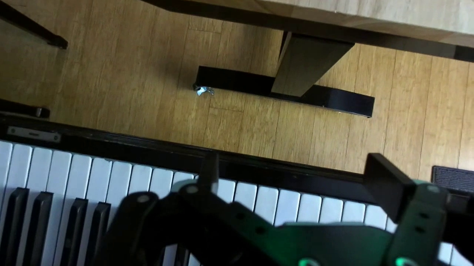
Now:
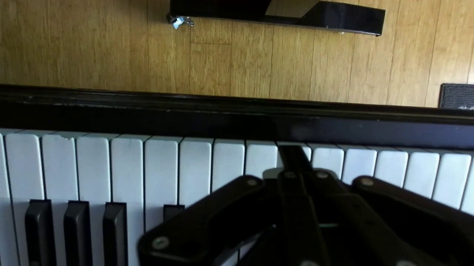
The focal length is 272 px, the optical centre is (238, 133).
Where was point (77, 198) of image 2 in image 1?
[104, 201]
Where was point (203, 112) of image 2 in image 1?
[193, 156]
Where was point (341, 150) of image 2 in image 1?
[277, 190]
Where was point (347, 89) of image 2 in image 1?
[343, 161]
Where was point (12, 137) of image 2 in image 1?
[77, 156]
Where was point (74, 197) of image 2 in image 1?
[103, 200]
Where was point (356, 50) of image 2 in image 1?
[352, 127]
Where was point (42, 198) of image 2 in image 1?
[83, 197]
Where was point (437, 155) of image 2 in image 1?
[341, 201]
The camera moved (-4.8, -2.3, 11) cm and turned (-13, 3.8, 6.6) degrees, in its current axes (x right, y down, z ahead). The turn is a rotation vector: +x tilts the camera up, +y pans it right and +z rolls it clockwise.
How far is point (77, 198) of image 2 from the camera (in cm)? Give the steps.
Same point in image 1: (104, 201)
Lens distortion: small
Corrected for the turn = (104, 201) rotated by (13, -3.8, -6.6) degrees = (92, 155)
Parallax in y = 155 - 198 = -43 px
Pixels from centre = 155 - 133 = 22 px
Depth = (focal length * move down - pixels from centre * move ahead) / parallax = (272 * (-2.3) - 22 * 11) / (-43) = (-625.6 - 242) / (-43) = -867.6 / (-43) = 20.2 cm
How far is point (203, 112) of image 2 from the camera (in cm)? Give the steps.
Same point in image 1: (193, 156)
Lens distortion: small
Corrected for the turn = (193, 156) rotated by (13, -3.8, -6.6) degrees = (173, 100)
Parallax in x = 173 - 203 = -30 px
Pixels from centre = 173 - 238 = -65 px
Depth = (focal length * move right - pixels from centre * move ahead) / parallax = (272 * (-4.8) - (-65) * 11) / (-30) = (-1305.6 - (-715)) / (-30) = -590.6 / (-30) = 19.7 cm
